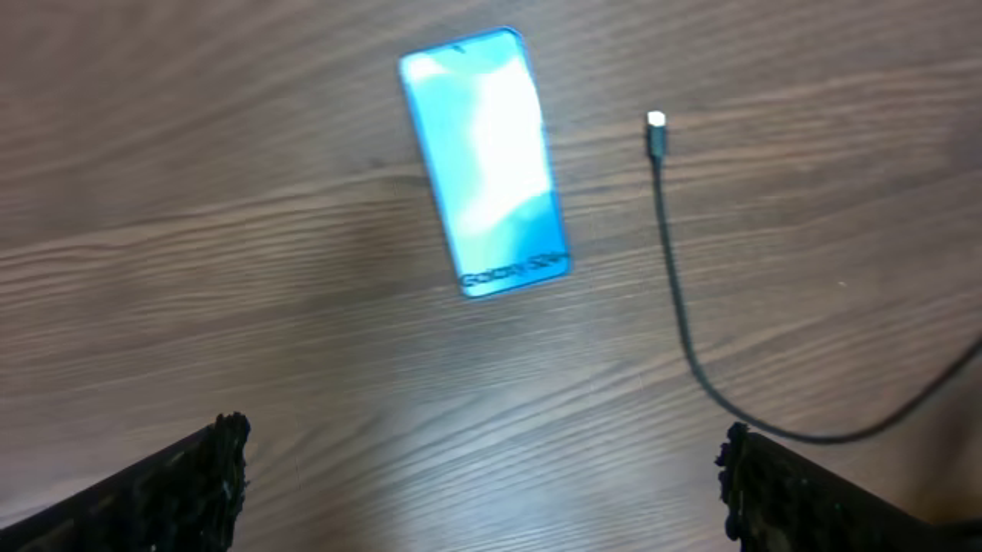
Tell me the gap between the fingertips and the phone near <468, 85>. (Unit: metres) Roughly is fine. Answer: 0.26 metres
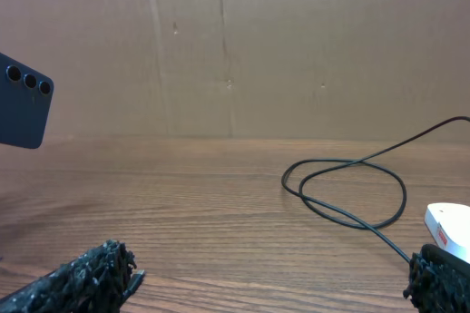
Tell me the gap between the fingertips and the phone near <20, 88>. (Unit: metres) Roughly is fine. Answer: 0.30 metres
